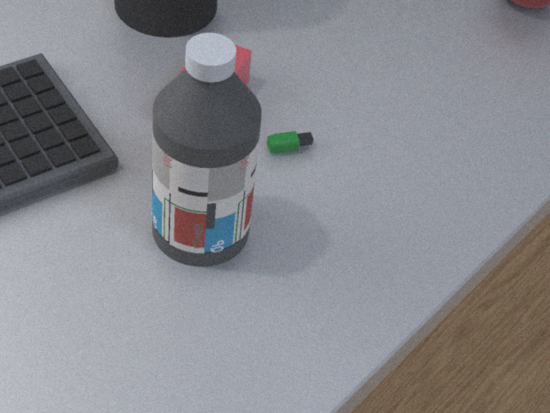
How distant is the bottle at (205, 156) from the plug at (288, 142)? Measure in inches. Roughly is fine.
A string stretched from the plug at (288, 142) to the bottle at (205, 156) would measure 6 in.
Quick check: how far is the point at (195, 180) from the point at (7, 84)? Measure in inches. Roughly is fine.
The Euclidean distance from the point at (195, 180) to the point at (7, 84) measures 9 in.
ok so the plug at (288, 142) and the bottle at (205, 156), which one is further away from the camera in this shot
Comparing how far the plug at (288, 142) and the bottle at (205, 156) are from the camera, the farther is the plug.
What distance separates the point at (160, 224) from the camera? Measure in inches. Roughly is fine.
Judging by eye, the point at (160, 224) is 29 in from the camera.
Estimate the real-world distance between the point at (160, 224) and the point at (263, 144). Measure in inches. Roughly is fine.
In the real scene, the point at (160, 224) and the point at (263, 144) are separated by 5 in, point to point.
